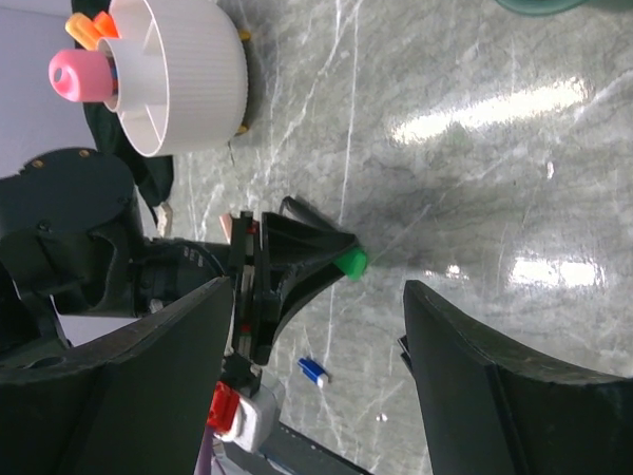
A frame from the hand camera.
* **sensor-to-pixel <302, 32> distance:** 34.6 centimeters
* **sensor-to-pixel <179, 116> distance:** 35.8 centimeters
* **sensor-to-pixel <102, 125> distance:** 66.6 centimeters
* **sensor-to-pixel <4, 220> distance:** 19.4 centimeters
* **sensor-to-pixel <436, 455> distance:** 10.1 centimeters
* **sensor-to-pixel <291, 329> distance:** 46.5 centimeters
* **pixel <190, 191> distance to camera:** 58.3 centimeters
